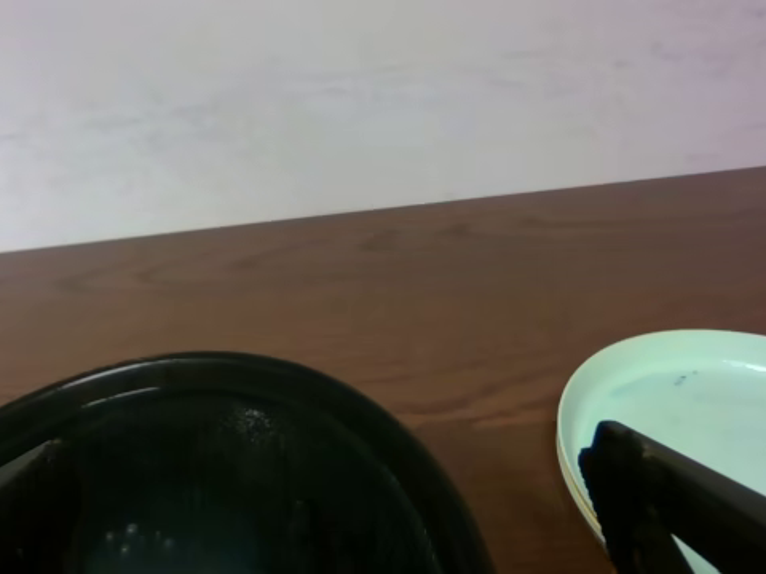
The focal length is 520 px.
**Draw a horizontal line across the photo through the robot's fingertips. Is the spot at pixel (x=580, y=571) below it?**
Yes

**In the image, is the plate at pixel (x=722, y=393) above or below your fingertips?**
Above

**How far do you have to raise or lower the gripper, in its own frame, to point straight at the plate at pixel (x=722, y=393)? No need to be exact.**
0.11 m down

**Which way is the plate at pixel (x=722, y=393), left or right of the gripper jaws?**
Right

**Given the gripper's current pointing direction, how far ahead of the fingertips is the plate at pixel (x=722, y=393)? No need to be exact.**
Approximately 0.17 m

